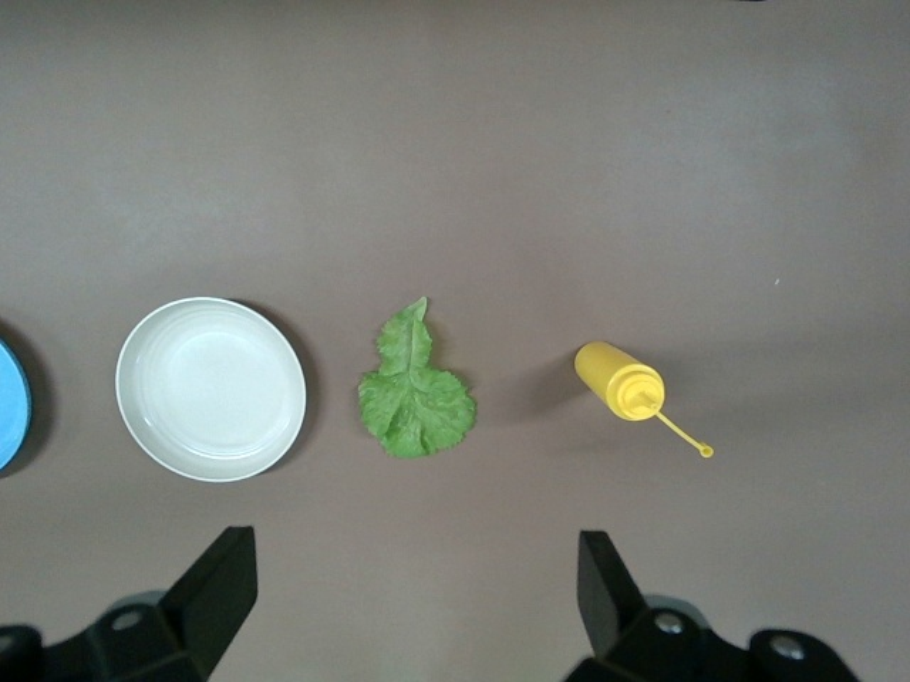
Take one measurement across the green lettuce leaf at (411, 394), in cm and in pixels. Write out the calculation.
Physical size ≈ 14.2 cm
Endpoints: (381, 332), (438, 451)
Apparent size = √((438 − 381)² + (451 − 332)²) = 132 px
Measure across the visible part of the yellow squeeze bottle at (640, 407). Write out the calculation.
Physical size ≈ 4.0 cm
Endpoints: (628, 420), (663, 385)
Apparent size = √((663 − 628)² + (420 − 385)²) = 49 px
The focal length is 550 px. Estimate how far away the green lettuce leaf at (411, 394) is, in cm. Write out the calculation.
Distance from the camera = focal length × physical size / apparent size = 550 × 14.2 / 132 = 59.2 cm
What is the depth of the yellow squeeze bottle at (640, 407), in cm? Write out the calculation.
Distance from the camera = focal length × physical size / apparent size = 550 × 4.0 / 49 = 44.9 cm
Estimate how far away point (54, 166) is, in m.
0.554
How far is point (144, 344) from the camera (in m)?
0.568
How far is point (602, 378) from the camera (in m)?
0.480
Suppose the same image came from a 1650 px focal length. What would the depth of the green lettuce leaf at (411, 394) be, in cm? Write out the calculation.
Distance from the camera = focal length × physical size / apparent size = 1650 × 14.2 / 132 = 177.5 cm
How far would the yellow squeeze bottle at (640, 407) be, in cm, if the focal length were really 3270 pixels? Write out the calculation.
Distance from the camera = focal length × physical size / apparent size = 3270 × 4.0 / 49 = 266.9 cm
